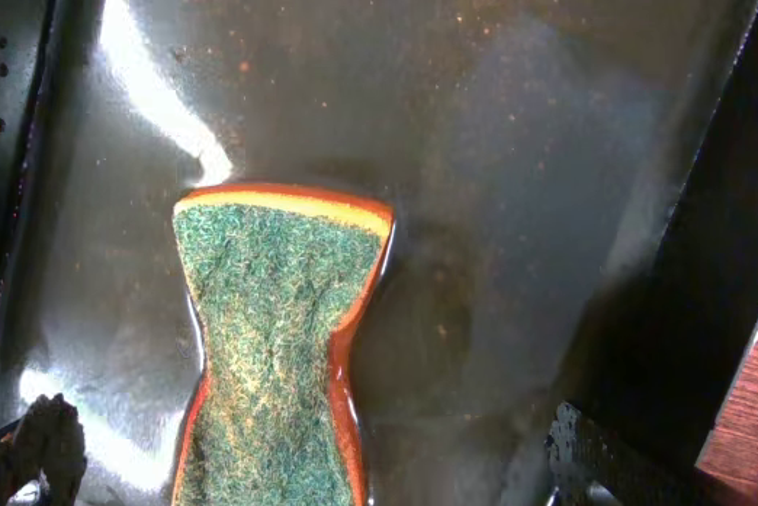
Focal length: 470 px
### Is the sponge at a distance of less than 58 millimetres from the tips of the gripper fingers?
Yep

